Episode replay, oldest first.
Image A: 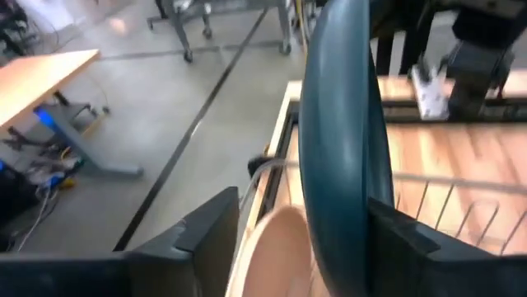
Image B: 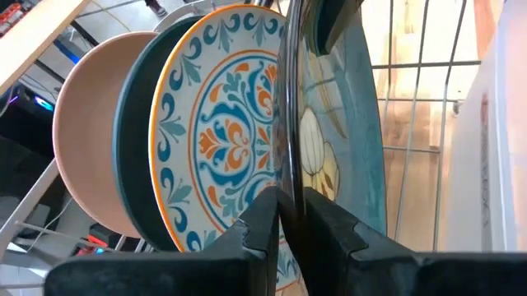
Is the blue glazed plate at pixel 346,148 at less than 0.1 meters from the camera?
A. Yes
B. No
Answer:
B.
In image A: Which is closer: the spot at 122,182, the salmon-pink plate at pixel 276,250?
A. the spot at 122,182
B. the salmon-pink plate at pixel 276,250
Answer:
B.
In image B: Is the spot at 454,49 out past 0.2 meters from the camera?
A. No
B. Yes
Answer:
B.
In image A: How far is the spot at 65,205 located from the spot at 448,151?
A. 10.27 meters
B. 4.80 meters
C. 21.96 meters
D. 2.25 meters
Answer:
D.
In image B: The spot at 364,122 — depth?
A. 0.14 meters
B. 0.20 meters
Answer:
B.
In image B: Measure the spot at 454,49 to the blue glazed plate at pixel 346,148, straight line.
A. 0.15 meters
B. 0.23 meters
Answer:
B.
